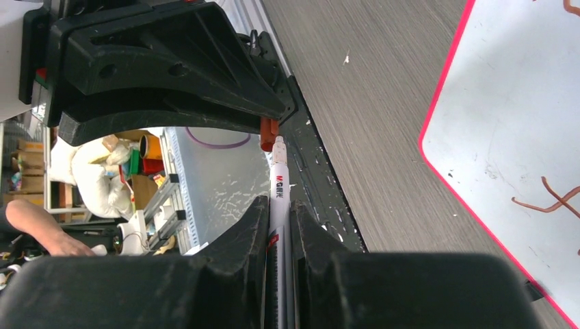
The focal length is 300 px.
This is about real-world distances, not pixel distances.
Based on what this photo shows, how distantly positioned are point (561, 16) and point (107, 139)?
315.7 cm

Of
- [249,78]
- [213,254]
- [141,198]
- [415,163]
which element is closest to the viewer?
[213,254]

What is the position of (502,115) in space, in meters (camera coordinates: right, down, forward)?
(0.161, -0.039, 0.218)

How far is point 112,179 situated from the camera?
2.856 metres

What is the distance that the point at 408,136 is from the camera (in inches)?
15.03

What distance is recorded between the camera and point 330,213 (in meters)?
0.469

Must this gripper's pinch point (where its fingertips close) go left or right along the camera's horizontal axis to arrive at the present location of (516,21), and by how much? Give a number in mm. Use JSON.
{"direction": "right", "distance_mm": 143}

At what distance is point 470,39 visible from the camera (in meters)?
0.214

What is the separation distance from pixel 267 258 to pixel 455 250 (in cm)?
30.9

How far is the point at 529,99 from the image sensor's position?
0.194 m

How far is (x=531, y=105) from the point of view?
0.194 m

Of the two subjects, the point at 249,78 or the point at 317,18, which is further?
the point at 317,18

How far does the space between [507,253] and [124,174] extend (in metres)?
3.053

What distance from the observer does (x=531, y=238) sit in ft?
0.805

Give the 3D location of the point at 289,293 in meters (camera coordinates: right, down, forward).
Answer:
(0.001, 0.044, 0.103)

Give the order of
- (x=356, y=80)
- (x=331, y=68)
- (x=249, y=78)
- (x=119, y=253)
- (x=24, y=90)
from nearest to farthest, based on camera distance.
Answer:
(x=24, y=90) < (x=249, y=78) < (x=356, y=80) < (x=331, y=68) < (x=119, y=253)

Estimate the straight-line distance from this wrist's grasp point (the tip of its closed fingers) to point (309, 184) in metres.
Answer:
0.357

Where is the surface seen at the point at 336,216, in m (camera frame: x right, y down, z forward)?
(0.077, 0.074, 0.460)

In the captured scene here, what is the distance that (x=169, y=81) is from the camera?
14.6 cm

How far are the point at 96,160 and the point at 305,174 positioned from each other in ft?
9.559

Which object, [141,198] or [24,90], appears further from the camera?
[141,198]

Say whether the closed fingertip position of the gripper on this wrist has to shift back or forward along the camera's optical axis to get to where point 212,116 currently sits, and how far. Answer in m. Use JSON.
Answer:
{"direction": "forward", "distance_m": 0.034}

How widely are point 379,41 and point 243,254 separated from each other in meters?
0.418

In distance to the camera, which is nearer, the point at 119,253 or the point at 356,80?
the point at 356,80

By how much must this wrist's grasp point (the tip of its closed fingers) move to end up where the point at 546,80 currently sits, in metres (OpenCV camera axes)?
(0.161, -0.071, 0.028)

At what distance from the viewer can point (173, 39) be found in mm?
158

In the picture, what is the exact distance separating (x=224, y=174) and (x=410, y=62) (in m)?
0.462
